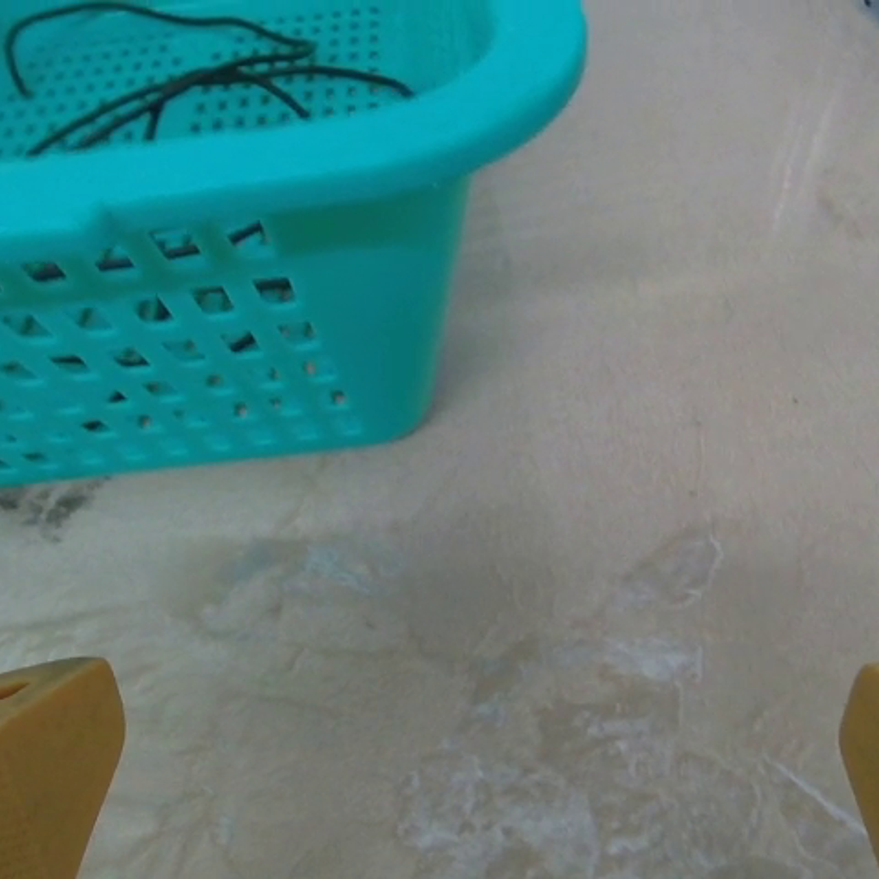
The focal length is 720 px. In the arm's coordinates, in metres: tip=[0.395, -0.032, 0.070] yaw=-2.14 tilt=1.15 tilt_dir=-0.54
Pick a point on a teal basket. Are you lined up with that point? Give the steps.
Teal basket: pixel (266, 292)
Going straight down, the gripper lands at: (499, 796)
Error right in the picture ≈ -0.036 m
Error up in the picture ≈ 0.062 m
Picture right, in the arm's axes = (cos(yaw), sin(yaw)) = (cos(-2.14), sin(-2.14)) = (-0.539, -0.842)
Picture up, in the arm's axes = (-sin(yaw), cos(yaw)) = (0.842, -0.539)
Move = error right × picture right + error up × picture up = -0.036 × (-0.539, -0.842) + 0.062 × (0.842, -0.539) = (0.072, -0.003) m
New position = tip + move = (0.395, -0.032) + (0.072, -0.003) = (0.467, -0.035) m
Distance to move = √(0.072² + (-0.003)²) = 0.072 m
Lined up (within 0.02 m)? 0.072 ≥ 0.02, so no
